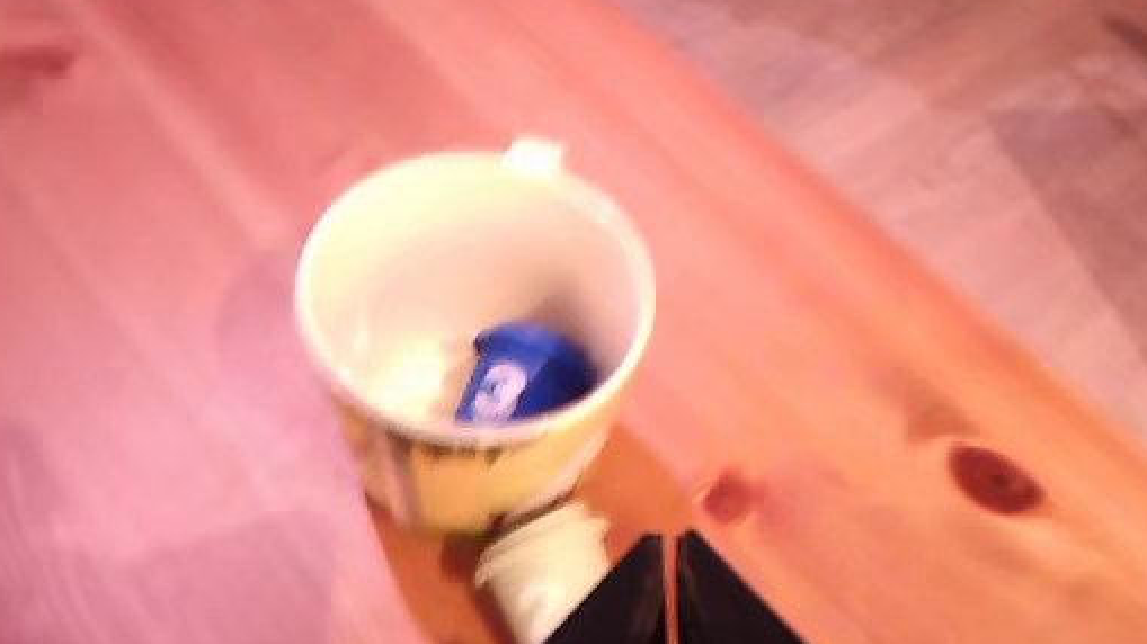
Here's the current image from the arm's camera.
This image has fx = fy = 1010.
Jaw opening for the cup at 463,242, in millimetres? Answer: around 79 mm
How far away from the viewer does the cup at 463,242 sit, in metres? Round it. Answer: around 0.27 m
